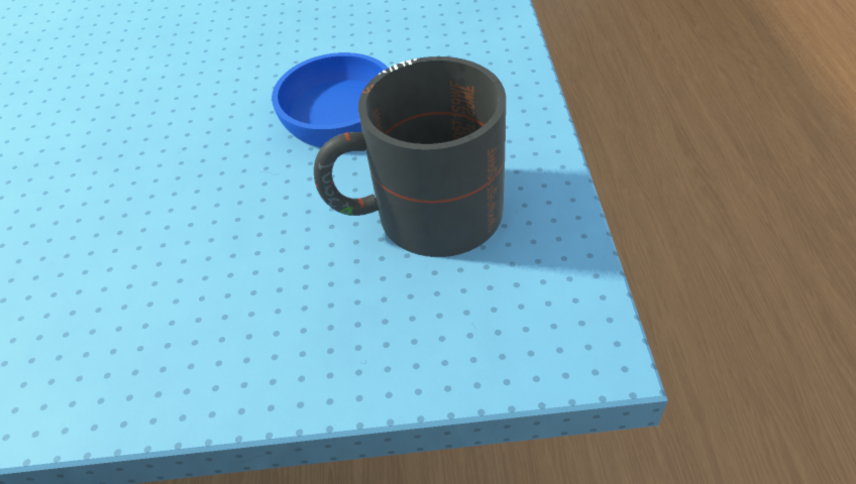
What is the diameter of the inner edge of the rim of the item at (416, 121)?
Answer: 3 inches.
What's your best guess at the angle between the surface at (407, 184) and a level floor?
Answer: 90 degrees.
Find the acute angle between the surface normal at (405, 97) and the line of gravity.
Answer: 90 degrees.
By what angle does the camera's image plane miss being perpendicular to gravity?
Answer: 41 degrees.
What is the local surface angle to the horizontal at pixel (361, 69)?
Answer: 77 degrees.
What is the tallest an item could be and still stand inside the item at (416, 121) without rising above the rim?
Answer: 3 inches.
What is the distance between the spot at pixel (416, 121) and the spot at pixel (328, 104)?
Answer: 4 inches.
